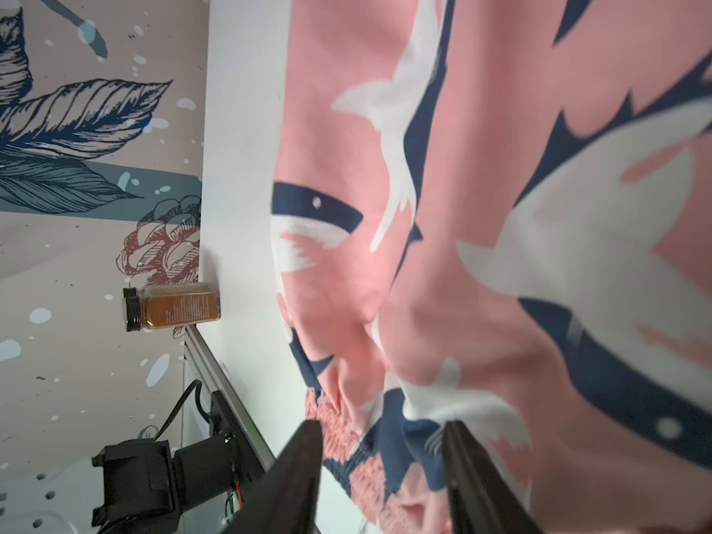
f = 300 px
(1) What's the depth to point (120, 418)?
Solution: Maybe 0.616 metres.
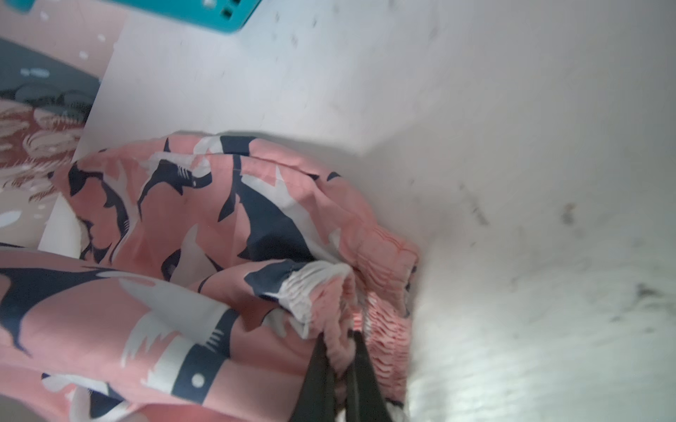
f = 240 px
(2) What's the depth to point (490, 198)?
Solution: Maybe 0.109 metres.
